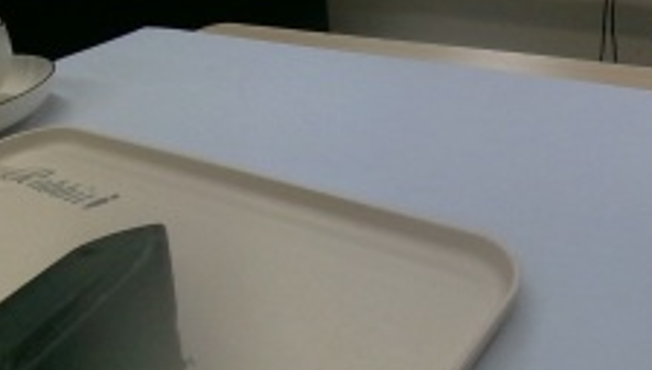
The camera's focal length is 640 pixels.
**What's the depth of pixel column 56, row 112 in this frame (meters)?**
0.545

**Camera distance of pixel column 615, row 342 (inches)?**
8.8

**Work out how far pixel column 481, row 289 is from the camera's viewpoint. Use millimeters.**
259

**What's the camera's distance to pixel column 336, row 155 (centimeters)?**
39.8

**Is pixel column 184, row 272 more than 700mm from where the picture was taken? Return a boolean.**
false

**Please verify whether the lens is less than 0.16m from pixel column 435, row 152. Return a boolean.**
false

